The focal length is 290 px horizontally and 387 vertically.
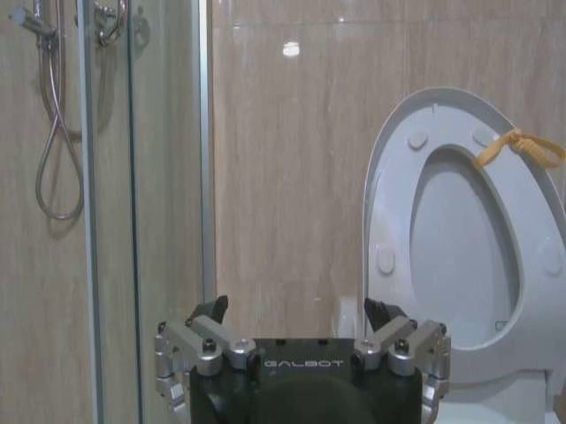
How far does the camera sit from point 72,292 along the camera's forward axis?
2.884 feet

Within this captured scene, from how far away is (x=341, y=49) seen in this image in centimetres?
85.8

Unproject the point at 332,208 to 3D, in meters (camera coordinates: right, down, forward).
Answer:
(0.139, -0.019, 0.863)

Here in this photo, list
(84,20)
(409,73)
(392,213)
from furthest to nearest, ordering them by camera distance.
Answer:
(409,73), (392,213), (84,20)

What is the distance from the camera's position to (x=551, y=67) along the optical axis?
0.827m

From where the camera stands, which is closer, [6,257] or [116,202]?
[116,202]

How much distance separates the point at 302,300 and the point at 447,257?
41.1cm

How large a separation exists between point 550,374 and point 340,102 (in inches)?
26.35

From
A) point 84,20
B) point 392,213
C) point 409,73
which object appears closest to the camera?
point 84,20

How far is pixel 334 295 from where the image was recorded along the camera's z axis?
0.862m

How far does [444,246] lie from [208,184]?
24.93 inches

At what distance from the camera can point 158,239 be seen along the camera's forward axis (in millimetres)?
605

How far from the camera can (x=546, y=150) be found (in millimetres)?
574

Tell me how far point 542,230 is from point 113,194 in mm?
768

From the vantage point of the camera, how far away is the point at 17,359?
0.879 meters

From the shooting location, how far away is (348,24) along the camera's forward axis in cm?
85.4

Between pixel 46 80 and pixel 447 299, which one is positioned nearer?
pixel 447 299

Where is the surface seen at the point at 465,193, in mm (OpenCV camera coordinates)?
(388, -38, 613)

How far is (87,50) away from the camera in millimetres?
433

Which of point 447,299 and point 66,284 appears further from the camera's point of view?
point 66,284

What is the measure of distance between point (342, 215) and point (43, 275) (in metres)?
0.932

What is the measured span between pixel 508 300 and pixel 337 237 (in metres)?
0.423

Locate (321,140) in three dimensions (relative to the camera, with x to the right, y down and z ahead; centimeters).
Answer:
(10.7, -17.4, 86.6)
